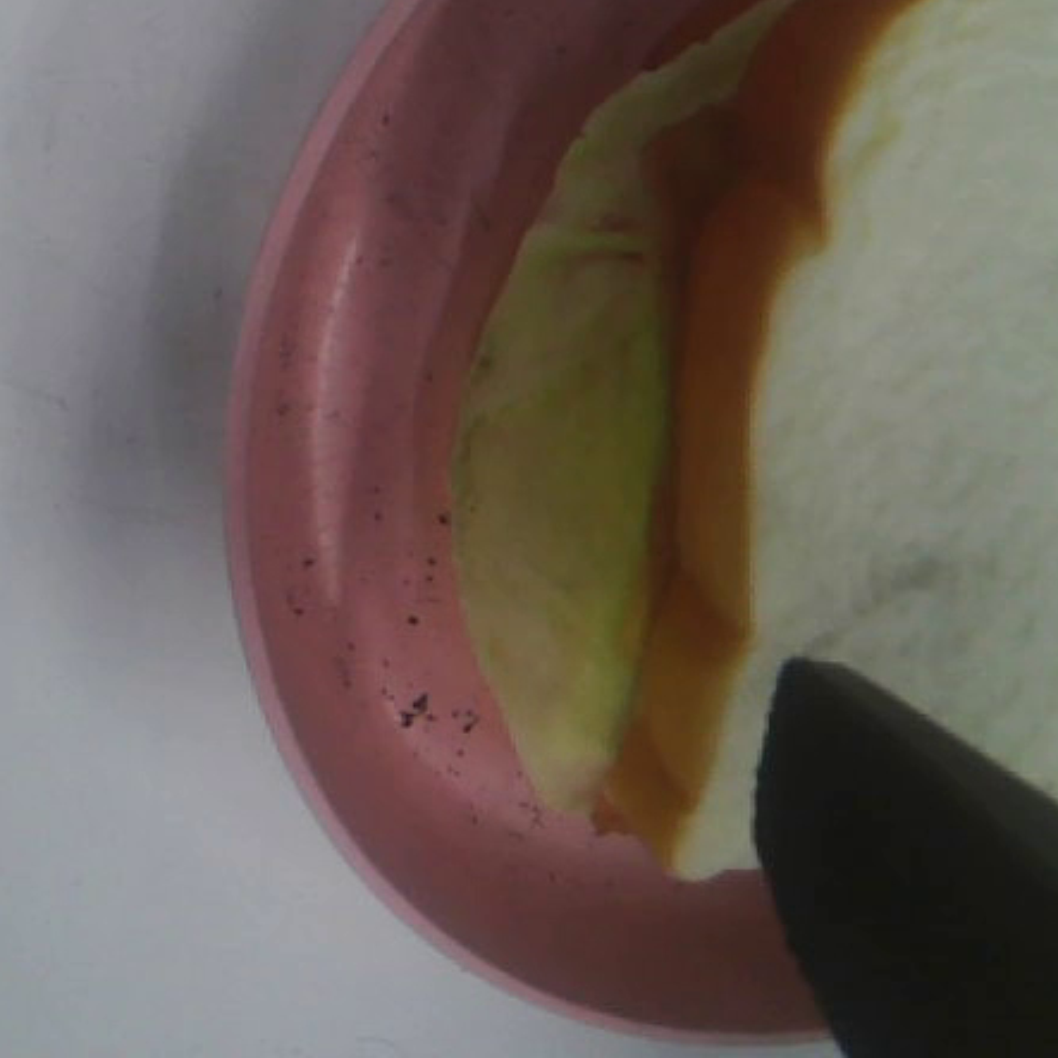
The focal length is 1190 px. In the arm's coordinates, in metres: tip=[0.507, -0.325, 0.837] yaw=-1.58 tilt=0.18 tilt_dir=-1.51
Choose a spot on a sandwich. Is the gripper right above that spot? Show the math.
Sandwich: at (954, 390)
Going straight down, the gripper lands at: (268, 489)
Offset right in the image ~ 0.089 m
Offset up in the image ~ 0.023 m
Image right, in the arm's axes = (cos(yaw), sin(yaw)) = (cos(-1.58), sin(-1.58)) = (-0.009, -1.000)
Image up, in the arm's axes = (-sin(yaw), cos(yaw)) = (1.000, -0.009)
Move = offset right * image right + offset up * image up = 0.089 * (-0.009, -1.000) + 0.023 * (1.000, -0.009) = (0.022, -0.089) m
Goal = tip + move = (0.507, -0.325) + (0.022, -0.089) = (0.529, -0.414) m
Length of the move = sqrt(0.022**2 + (-0.089)**2) = 0.092 m
Lined up (within 0.02 m)? 0.092 >= 0.02, so no
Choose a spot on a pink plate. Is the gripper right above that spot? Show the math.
Pink plate: at (321, 533)
Going straight down, the gripper lands at: (268, 489)
Offset right in the image ~ 0.009 m
Offset up in the image ~ -0.012 m
Image right, in the arm's axes = (cos(yaw), sin(yaw)) = (cos(-1.58), sin(-1.58)) = (-0.009, -1.000)
Image up, in the arm's axes = (-sin(yaw), cos(yaw)) = (1.000, -0.009)
Move = offset right * image right + offset up * image up = 0.009 * (-0.009, -1.000) + (-0.012) * (1.000, -0.009) = (-0.012, -0.009) m
Goal = tip + move = (0.507, -0.325) + (-0.012, -0.009) = (0.495, -0.334) m
Length of the move = sqrt((-0.012)**2 + (-0.009)**2) = 0.015 m
Lined up (within 0.02 m)? 0.015 < 0.02, so yes
